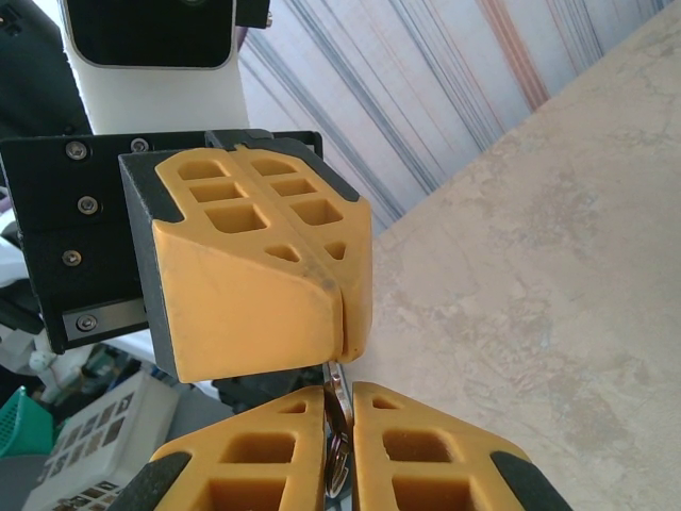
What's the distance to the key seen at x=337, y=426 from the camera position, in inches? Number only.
3.4
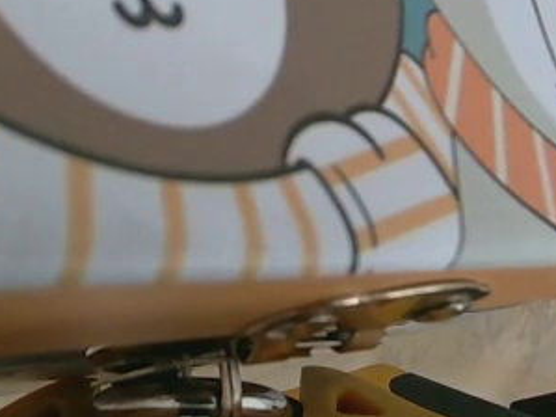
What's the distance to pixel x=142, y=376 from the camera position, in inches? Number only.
3.1
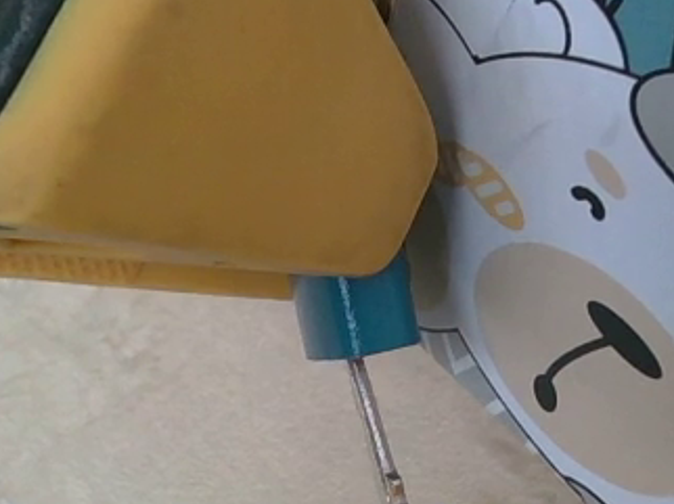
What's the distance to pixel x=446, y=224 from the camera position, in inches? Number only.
3.9
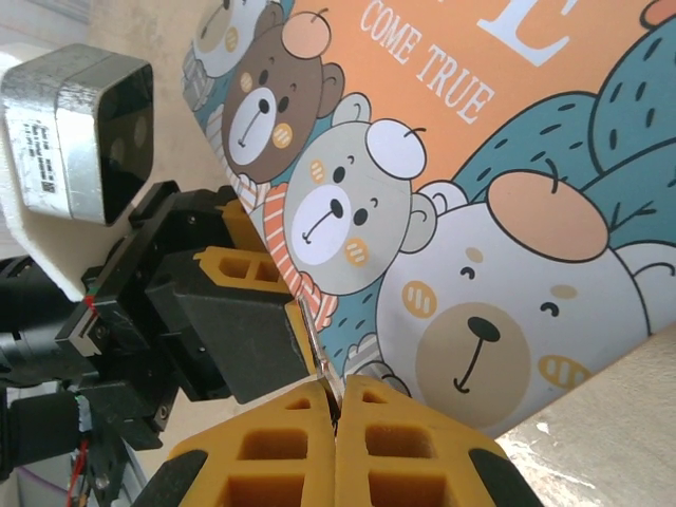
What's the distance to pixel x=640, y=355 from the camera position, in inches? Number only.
4.7
